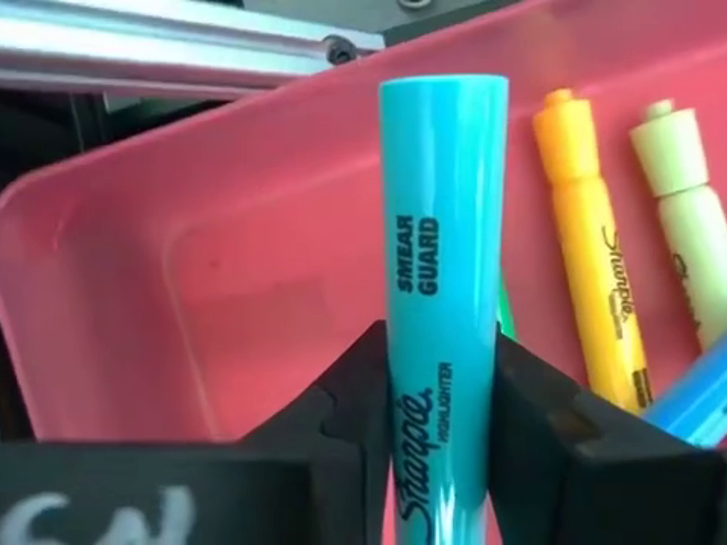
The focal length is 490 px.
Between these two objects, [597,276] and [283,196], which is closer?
[597,276]

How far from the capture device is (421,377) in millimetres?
72

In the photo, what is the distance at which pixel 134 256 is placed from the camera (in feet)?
0.554

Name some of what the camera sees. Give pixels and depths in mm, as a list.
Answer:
- teal plastic highlighter marker (443, 288): 68 mm
- shallow red plastic tray (184, 273): 177 mm

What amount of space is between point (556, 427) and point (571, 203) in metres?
0.108

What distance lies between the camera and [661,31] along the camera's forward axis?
0.152 meters

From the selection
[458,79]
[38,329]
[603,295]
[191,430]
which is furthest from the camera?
[191,430]

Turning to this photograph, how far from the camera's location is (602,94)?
165 mm

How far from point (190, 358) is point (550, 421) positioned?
14.4cm

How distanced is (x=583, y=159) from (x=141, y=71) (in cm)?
12.7

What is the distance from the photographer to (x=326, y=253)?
0.567 feet

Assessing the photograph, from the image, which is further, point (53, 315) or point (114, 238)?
point (114, 238)

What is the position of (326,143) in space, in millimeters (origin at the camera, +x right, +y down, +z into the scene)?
(-12, -42, 159)

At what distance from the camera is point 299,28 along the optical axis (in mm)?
147

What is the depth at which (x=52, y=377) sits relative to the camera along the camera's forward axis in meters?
0.125

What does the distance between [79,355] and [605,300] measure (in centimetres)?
15.4

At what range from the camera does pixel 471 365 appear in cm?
7.2

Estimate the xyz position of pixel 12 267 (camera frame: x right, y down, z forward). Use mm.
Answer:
(-85, -1, 121)
